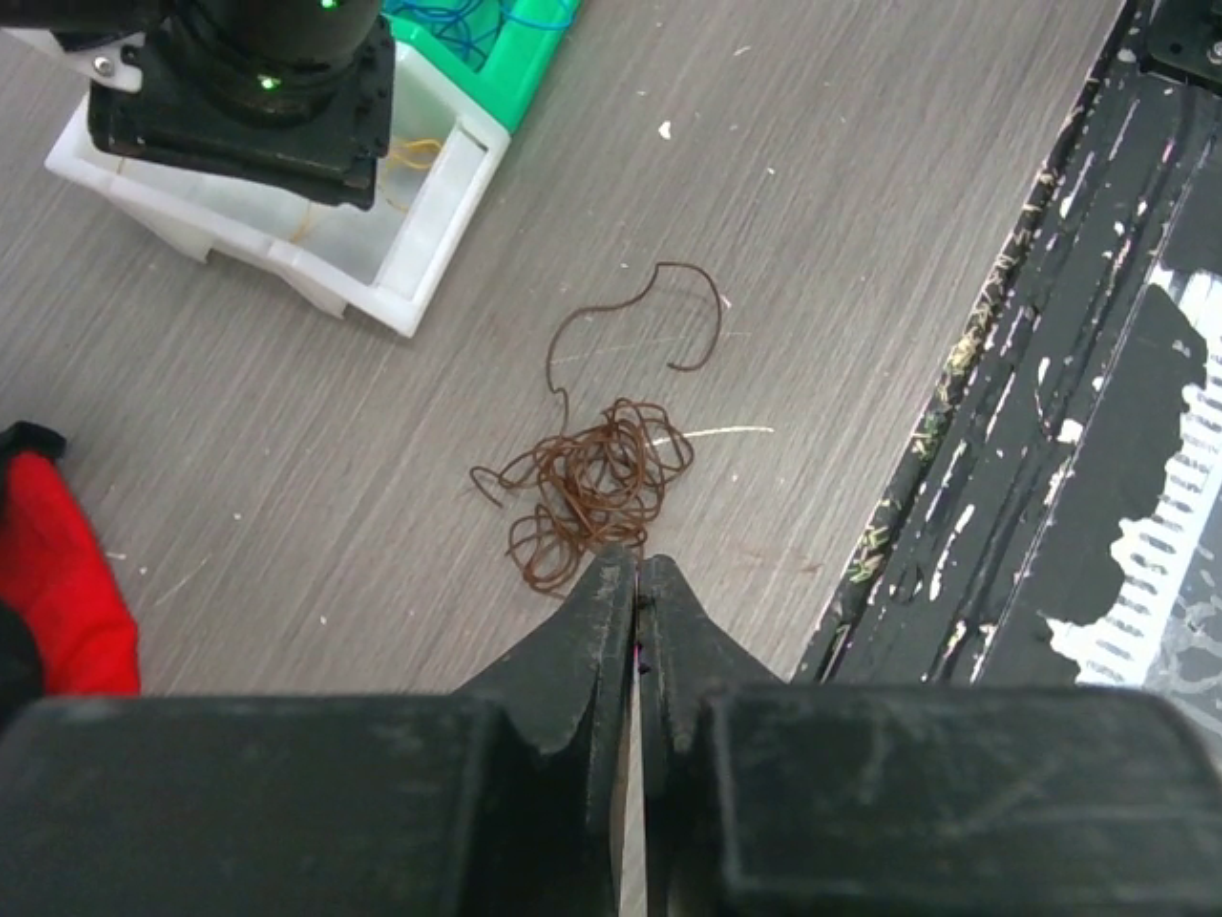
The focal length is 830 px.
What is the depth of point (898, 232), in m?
0.432
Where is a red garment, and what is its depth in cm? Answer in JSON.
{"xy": [46, 574], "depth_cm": 41.5}
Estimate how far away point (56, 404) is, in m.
0.447
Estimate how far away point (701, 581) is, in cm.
40.4
